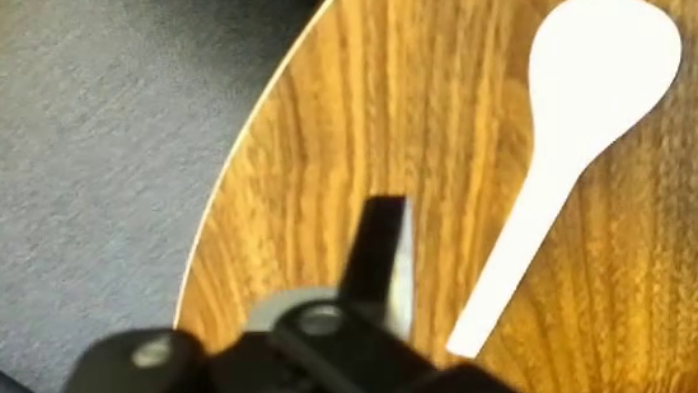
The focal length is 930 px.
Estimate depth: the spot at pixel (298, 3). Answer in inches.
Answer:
49.1 in
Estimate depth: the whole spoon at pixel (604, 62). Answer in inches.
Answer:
9.6 in
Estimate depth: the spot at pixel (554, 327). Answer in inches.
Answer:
12.3 in
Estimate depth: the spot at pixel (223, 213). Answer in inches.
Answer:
12.3 in
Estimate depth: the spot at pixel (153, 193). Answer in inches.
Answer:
48.9 in
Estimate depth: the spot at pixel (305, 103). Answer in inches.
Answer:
11.0 in
